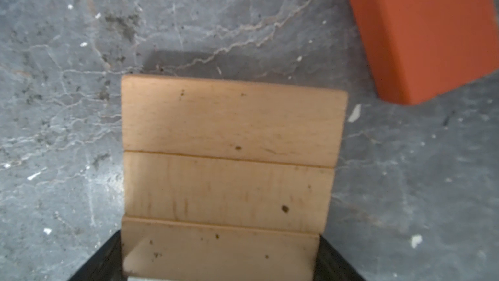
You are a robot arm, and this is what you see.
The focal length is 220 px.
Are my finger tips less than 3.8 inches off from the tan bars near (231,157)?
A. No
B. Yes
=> B
